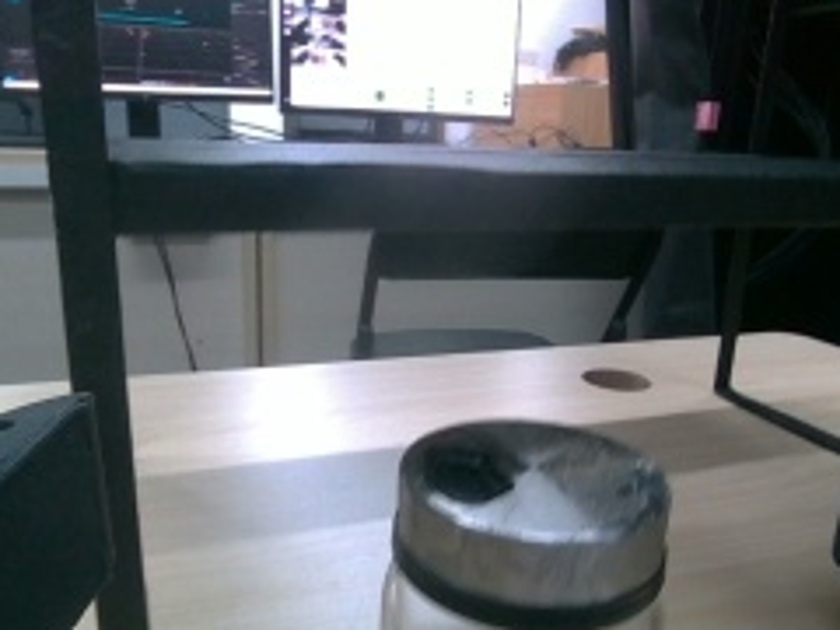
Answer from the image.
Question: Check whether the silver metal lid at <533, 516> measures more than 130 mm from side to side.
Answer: No

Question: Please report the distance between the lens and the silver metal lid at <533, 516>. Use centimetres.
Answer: The depth of the silver metal lid at <533, 516> is 15.2 cm.

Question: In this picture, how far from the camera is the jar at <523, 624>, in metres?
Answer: In this image, the depth of the jar at <523, 624> is roughly 0.151 m.

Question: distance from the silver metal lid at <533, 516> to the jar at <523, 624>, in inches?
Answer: The distance separating the silver metal lid at <533, 516> and the jar at <523, 624> is roughly 0.9 in.

